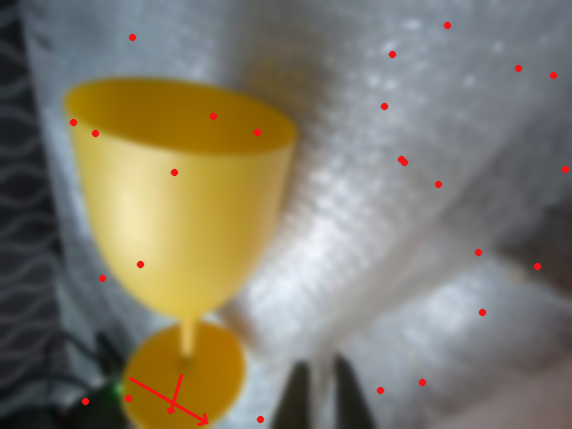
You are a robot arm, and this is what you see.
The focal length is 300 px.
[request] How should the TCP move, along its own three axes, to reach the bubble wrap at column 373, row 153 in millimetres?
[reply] 18 mm right, 51 mm up and 62 mm forward.
